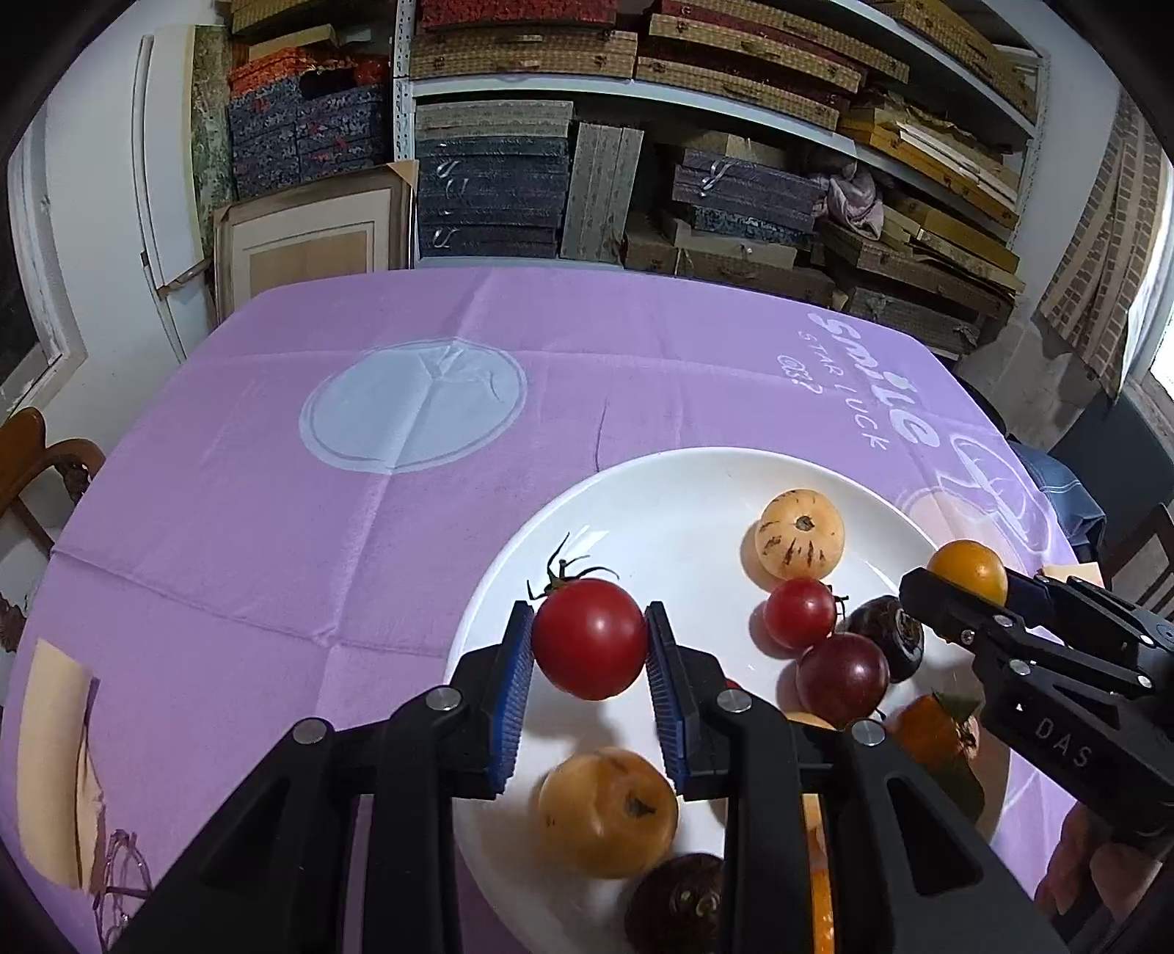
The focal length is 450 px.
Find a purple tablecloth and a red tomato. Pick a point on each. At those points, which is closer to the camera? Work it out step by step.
Purple tablecloth: at (367, 529), depth ≈ 21.6 cm
Red tomato: at (589, 637), depth ≈ 10.0 cm
Compare the depths: 10.0 < 21.6
Answer: red tomato
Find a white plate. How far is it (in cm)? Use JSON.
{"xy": [661, 507], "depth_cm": 21.0}
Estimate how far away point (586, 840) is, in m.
0.099
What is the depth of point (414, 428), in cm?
27.0
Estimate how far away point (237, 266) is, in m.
0.842
